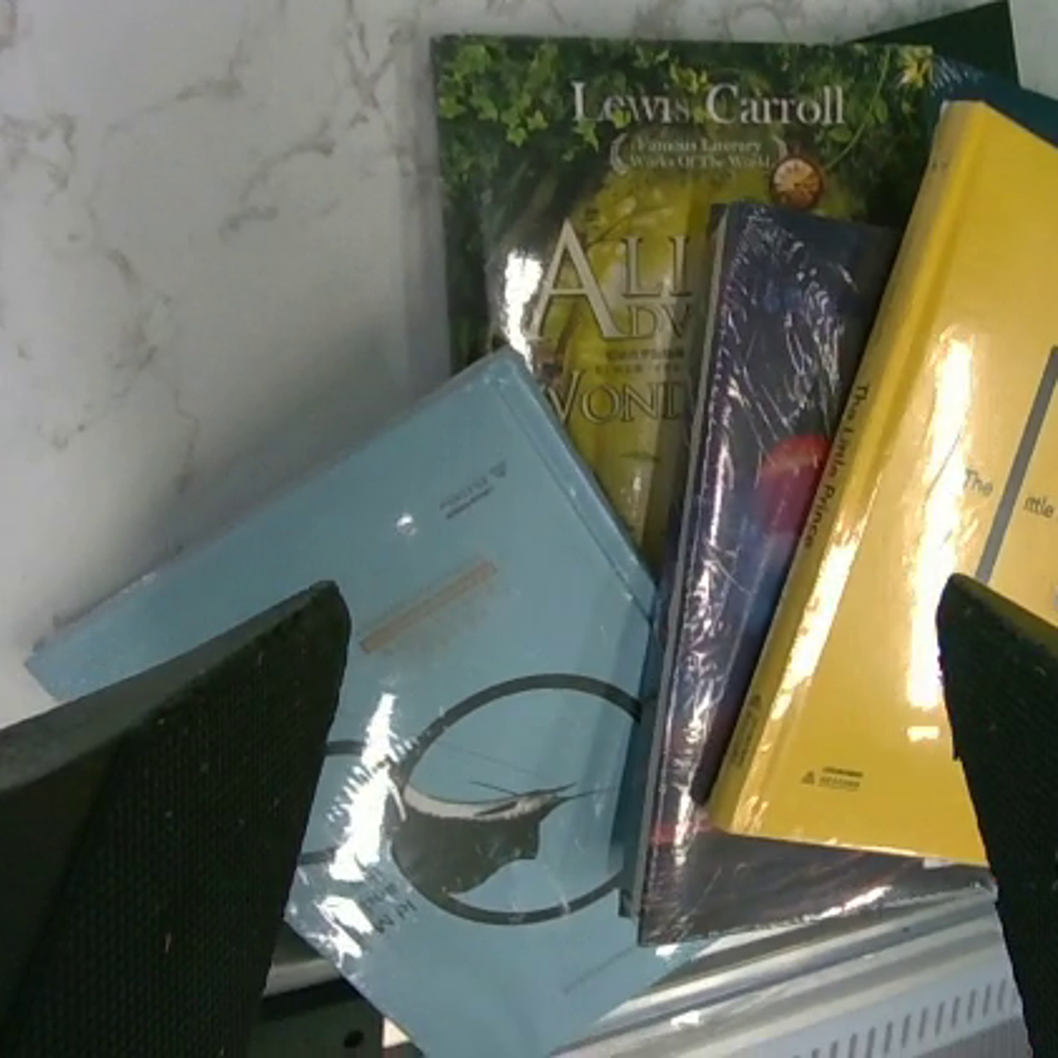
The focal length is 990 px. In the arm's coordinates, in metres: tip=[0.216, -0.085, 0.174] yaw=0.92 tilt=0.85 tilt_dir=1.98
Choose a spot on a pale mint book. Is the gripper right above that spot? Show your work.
Pale mint book: at (456, 888)
Going straight down, the gripper lands at: (401, 461)
Offset right in the image ≈ 0.013 m
Offset up in the image ≈ -0.136 m
Image right, in the arm's axes = (cos(yaw), sin(yaw)) = (cos(0.92), sin(0.92)) = (0.606, 0.796)
Image up, in the arm's axes = (-sin(yaw), cos(yaw)) = (-0.796, 0.606)
Move = offset right × image right + offset up × image up = 0.013 × (0.606, 0.796) + (-0.136) × (-0.796, 0.606) = (0.116, -0.072) m
New position = tip + move = (0.216, -0.085) + (0.116, -0.072) = (0.332, -0.157) m
Length of the move = √(0.116² + (-0.072)²) = 0.137 m
Lined up (within 0.02 m)? 0.137 ≥ 0.02, so no
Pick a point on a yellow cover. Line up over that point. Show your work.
Yellow cover: at (1046, 398)
Going straight down, the gripper lands at: (401, 461)
Offset right in the image ≈ 0.180 m
Offset up in the image ≈ 0.011 m
Image right, in the arm's axes = (cos(yaw), sin(yaw)) = (cos(0.92), sin(0.92)) = (0.606, 0.796)
Image up, in the arm's axes = (-sin(yaw), cos(yaw)) = (-0.796, 0.606)
Move = offset right × image right + offset up × image up = 0.180 × (0.606, 0.796) + 0.011 × (-0.796, 0.606) = (0.100, 0.150) m
New position = tip + move = (0.216, -0.085) + (0.100, 0.150) = (0.316, 0.065) m
Length of the move = √(0.100² + 0.150²) = 0.180 m
Already lined up (within 0.02 m)? 0.180 ≥ 0.02, so no
